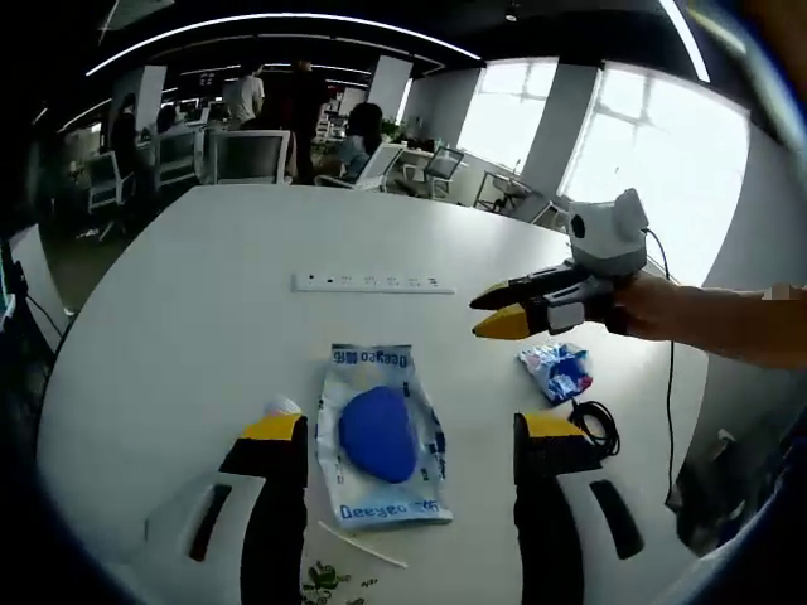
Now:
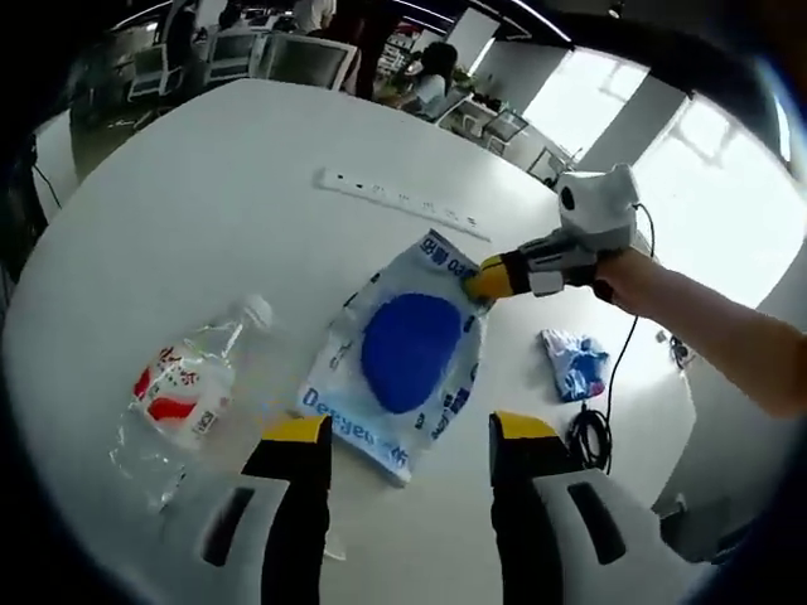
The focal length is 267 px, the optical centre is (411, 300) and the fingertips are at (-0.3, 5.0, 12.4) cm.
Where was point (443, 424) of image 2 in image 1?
[441, 465]
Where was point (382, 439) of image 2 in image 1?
[411, 502]
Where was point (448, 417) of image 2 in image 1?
[442, 458]
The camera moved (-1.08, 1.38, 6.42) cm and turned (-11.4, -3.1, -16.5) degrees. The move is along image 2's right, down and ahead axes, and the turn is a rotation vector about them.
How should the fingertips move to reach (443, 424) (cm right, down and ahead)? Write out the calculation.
In image 1: (441, 465)
Lens distortion: too large to triangulate
Depth by eye ≈ 20.7 cm
Right of the camera ≈ 2.7 cm
Down from the camera ≈ 10.4 cm
From the fingertips = (right, down, depth) - fingertips = (2.7, 10.4, 20.7) - (-0.3, 5.0, 12.4) = (3.0, 5.4, 8.3) cm
Between the fingers? no
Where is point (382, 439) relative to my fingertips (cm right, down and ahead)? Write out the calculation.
In image 1: (411, 502)
Lens distortion: too large to triangulate
Depth by eye ≈ 17.9 cm
Right of the camera ≈ -2.1 cm
Down from the camera ≈ 10.4 cm
From the fingertips = (right, down, depth) - fingertips = (-2.1, 10.4, 17.9) - (-0.3, 5.0, 12.4) = (-1.8, 5.4, 5.5) cm
Between the fingers? no
